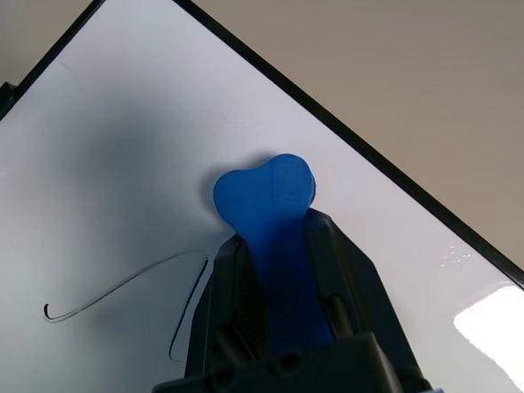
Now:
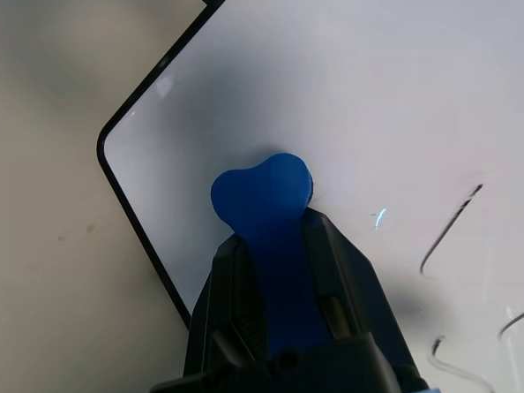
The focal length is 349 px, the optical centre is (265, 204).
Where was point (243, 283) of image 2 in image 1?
on the gripper
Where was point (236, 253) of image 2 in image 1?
on the gripper
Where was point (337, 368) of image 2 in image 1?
on the gripper
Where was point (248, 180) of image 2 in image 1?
moved
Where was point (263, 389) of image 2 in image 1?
on the gripper
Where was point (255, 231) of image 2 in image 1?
moved
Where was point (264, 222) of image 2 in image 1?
moved
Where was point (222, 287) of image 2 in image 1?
on the gripper
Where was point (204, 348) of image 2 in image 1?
on the gripper
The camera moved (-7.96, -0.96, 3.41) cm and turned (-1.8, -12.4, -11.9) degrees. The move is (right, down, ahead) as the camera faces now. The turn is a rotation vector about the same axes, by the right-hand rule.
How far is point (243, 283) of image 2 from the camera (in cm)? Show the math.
Match in image 1: it moves with the camera, so can't triangulate
Depth ≈ 10.6 cm
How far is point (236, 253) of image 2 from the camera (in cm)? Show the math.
Match in image 1: it moves with the camera, so can't triangulate
Depth ≈ 11.4 cm
